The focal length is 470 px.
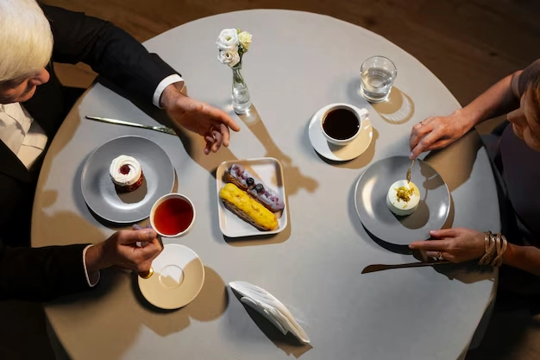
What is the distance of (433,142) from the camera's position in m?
1.48

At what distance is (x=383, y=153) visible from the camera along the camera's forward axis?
1.53 m

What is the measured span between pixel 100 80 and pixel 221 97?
44 centimetres

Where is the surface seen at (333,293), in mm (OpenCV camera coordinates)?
(182, 325, 1356)

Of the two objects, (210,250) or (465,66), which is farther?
(465,66)

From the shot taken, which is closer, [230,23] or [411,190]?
[411,190]

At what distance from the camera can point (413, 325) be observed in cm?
132

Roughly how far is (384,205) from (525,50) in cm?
191

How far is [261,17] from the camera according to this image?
68.1 inches

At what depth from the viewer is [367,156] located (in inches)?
60.1

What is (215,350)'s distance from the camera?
4.28 ft

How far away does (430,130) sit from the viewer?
1.48m

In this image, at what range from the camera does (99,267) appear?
1340mm

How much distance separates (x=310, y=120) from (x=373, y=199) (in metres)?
0.34

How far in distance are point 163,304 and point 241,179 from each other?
430 mm

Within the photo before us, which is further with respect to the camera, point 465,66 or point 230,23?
point 465,66

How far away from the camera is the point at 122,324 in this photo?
1.33 meters

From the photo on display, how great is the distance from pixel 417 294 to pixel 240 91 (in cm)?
83

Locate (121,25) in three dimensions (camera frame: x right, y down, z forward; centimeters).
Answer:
(-91, -94, 288)

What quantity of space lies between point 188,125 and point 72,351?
0.76m

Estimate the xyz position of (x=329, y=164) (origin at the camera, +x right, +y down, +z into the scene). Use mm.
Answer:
(190, -50, 1518)

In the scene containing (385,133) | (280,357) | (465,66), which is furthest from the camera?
(465,66)

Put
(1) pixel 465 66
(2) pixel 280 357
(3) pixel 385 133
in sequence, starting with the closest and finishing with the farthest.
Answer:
1. (2) pixel 280 357
2. (3) pixel 385 133
3. (1) pixel 465 66
